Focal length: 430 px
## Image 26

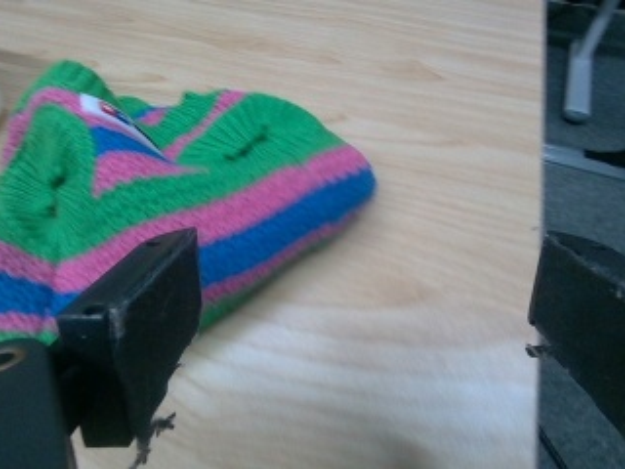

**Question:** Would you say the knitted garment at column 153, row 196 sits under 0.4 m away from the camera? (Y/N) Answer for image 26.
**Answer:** Y

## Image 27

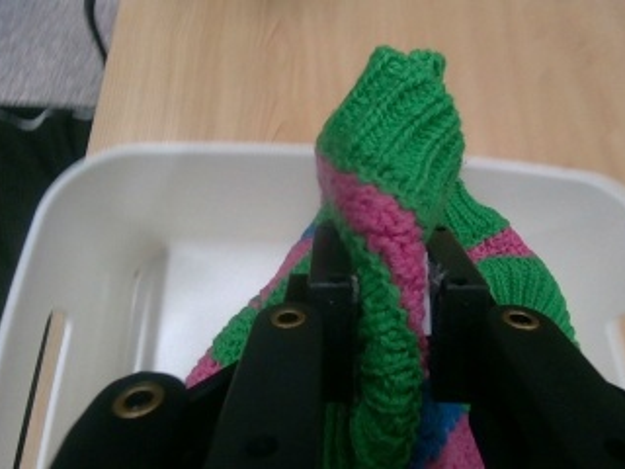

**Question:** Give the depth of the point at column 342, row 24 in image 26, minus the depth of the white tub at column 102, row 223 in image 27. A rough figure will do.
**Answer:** 0.11 m

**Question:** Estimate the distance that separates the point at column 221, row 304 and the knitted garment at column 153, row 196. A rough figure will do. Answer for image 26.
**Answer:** ~0.04 m

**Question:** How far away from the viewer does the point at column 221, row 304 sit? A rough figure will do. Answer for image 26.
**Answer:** ~0.15 m

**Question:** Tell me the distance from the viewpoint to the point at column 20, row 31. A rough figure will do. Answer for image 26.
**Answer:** ~0.31 m

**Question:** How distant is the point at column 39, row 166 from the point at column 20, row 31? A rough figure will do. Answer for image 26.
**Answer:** ~0.20 m

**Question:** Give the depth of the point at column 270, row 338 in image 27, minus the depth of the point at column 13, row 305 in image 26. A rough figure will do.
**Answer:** -0.07 m

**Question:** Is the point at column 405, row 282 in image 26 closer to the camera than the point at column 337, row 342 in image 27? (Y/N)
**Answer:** N

